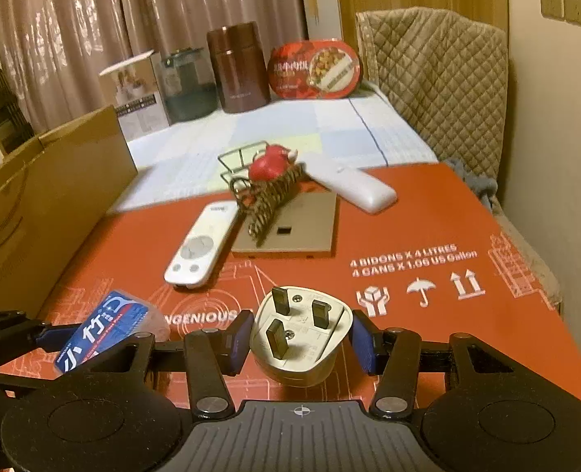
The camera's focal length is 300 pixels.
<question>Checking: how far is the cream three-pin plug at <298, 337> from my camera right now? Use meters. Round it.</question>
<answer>Roughly 0.13 m</answer>
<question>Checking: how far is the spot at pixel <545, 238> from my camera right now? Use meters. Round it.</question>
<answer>Roughly 0.63 m</answer>
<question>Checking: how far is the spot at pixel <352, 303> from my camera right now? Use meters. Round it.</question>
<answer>Roughly 0.21 m</answer>
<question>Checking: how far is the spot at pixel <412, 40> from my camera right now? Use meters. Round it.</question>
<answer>Roughly 0.56 m</answer>
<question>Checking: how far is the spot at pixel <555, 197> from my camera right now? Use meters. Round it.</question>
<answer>Roughly 0.57 m</answer>
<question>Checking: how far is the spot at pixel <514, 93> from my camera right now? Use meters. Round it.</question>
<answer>Roughly 0.64 m</answer>
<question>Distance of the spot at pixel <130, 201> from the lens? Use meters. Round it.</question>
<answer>Roughly 0.39 m</answer>
